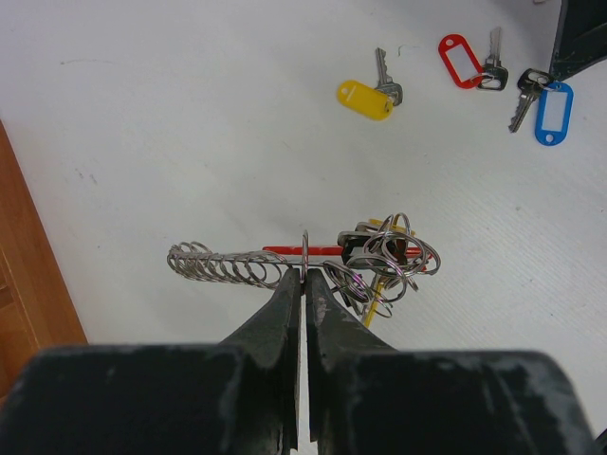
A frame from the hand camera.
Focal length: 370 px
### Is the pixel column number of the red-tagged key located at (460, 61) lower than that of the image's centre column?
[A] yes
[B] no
B

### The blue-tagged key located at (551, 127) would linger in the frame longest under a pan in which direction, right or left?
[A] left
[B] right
B

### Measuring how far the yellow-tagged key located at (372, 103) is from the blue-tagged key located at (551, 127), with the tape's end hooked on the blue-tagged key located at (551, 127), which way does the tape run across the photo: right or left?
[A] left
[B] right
A

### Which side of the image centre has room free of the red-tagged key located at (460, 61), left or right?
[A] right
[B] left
B

